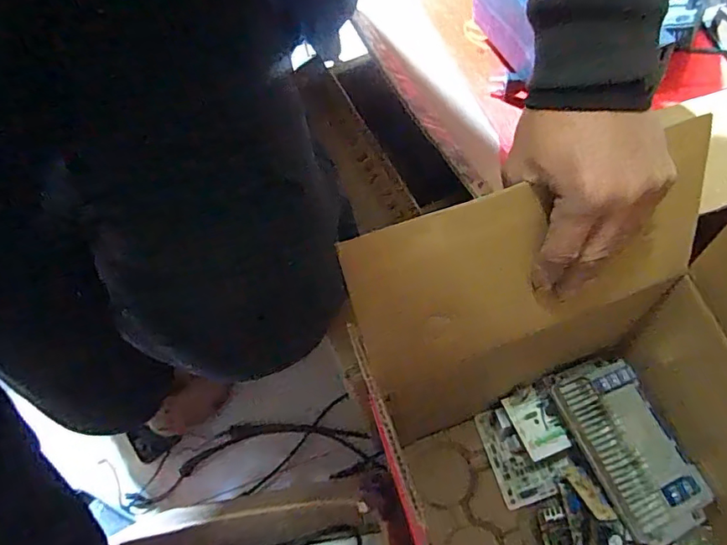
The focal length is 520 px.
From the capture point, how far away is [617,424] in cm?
46.7

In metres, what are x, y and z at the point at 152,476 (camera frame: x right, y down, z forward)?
(-0.247, 0.246, 0.659)

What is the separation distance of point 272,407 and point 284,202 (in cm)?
42.6

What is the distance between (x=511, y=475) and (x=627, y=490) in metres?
0.148

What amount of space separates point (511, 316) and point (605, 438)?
0.195 m

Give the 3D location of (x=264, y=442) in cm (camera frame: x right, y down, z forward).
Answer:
(-11.5, 20.9, 65.7)

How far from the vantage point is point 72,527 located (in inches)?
12.50

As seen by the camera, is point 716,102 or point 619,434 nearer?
point 619,434

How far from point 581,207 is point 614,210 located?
21 millimetres

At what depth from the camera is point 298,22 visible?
27.8cm

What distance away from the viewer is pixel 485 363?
0.448 meters

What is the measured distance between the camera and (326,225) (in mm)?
311

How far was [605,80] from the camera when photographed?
0.933 ft

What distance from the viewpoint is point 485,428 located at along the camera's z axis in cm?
60.2

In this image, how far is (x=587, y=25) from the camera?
0.899 ft

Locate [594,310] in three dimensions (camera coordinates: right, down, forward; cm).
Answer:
(19.1, 3.1, 40.0)

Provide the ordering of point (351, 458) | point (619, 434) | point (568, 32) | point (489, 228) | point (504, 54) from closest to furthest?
point (568, 32) → point (489, 228) → point (619, 434) → point (504, 54) → point (351, 458)

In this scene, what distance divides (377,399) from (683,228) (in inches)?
10.95

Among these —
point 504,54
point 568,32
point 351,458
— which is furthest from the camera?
point 351,458

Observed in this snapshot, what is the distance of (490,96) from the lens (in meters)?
0.535

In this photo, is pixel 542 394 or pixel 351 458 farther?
pixel 351 458

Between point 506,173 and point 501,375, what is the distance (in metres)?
0.238
